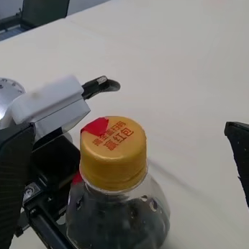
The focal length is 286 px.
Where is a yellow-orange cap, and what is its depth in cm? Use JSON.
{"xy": [114, 152], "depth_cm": 11.2}
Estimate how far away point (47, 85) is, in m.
0.155
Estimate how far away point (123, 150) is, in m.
0.112
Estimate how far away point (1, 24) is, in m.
1.085
